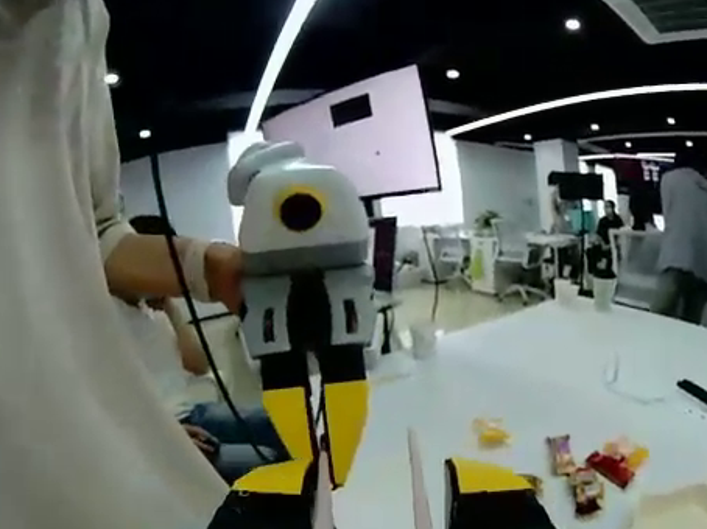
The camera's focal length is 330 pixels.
Between the snack packets at pixel (587, 476) and pixel (268, 319), what's closest to the camera?
A) pixel (268, 319) B) the snack packets at pixel (587, 476)
Answer: A) pixel (268, 319)
I want to know how far pixel (284, 105) is from the camera.
A) 699.6 centimetres B) 376.7 centimetres
Answer: B) 376.7 centimetres
Measure the snack packets at pixel (587, 476) to pixel (536, 265), straight line.
A) 206.6 centimetres B) 650.6 centimetres C) 366.6 centimetres
Answer: C) 366.6 centimetres
how far away is pixel (510, 226) from the camera in this shot
A) 203.5 centimetres B) 359.2 centimetres
Answer: B) 359.2 centimetres
